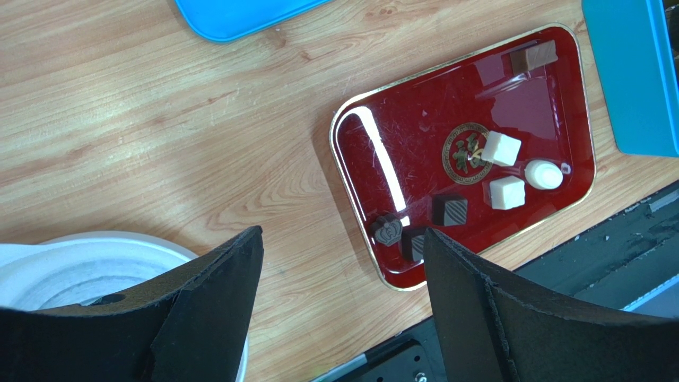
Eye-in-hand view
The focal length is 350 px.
**How far forward along the tool axis does the white cube seen at 501,150 sit relative to the gripper's fingertips, in mm?**
137 millimeters.

**Distance of the brown bar seen at 533,57 from the gripper fingertips, in mm?**
253 millimeters.

**Would you say the glossy red tray seen at 397,133 is less than 200 millimeters from the gripper's fingertips?**
Yep.

**How much left-right adjustment before the fingers are lined up with the white cube seen at 501,150, in mm?**
133 millimeters right.

